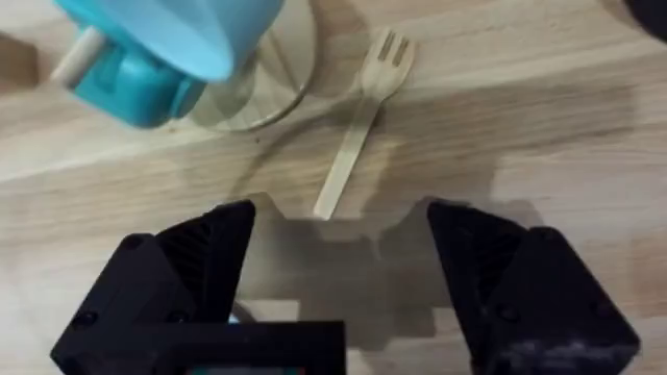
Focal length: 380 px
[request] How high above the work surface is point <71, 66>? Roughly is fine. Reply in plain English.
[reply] Point <71, 66> is 10 cm above the work surface.
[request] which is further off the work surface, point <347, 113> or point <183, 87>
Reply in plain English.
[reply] The one that's higher is point <183, 87>.
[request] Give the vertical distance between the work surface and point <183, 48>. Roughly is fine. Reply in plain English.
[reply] Measured up from the work surface, point <183, 48> is at 11 cm.
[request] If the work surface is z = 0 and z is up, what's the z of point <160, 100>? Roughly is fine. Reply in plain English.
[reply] Point <160, 100> is 7 cm above the work surface.
